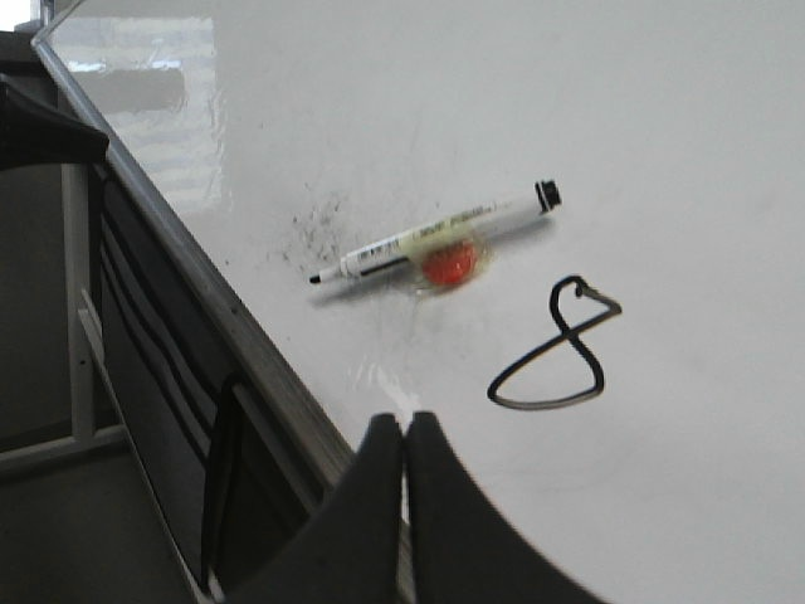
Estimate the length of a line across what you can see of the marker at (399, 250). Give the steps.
Physical size ≈ 13.7 cm
Opposite edges: (313, 282), (558, 193)
Apparent size = √((558 − 313)² + (282 − 193)²) = 261 px
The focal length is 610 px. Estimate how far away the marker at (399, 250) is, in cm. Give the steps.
Distance = focal length × physical size ÷ apparent size = 610 × 13.7 ÷ 261 = 32.0 cm
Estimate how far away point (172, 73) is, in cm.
57.6
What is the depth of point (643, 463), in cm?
23.2
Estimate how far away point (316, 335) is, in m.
0.34
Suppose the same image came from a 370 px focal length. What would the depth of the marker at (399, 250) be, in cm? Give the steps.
Distance = focal length × physical size ÷ apparent size = 370 × 13.7 ÷ 261 = 19.4 cm
